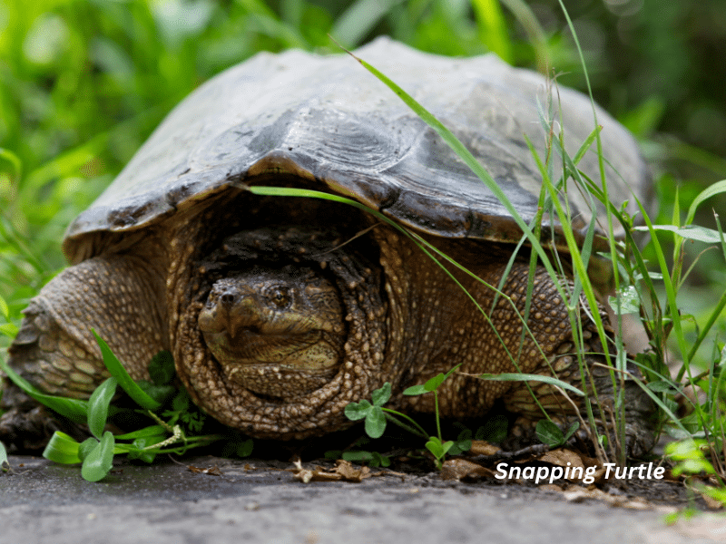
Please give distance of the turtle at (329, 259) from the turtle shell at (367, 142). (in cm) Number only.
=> 6.2
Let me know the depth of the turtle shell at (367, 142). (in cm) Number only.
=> 50.2
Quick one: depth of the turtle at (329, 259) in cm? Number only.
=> 49.8
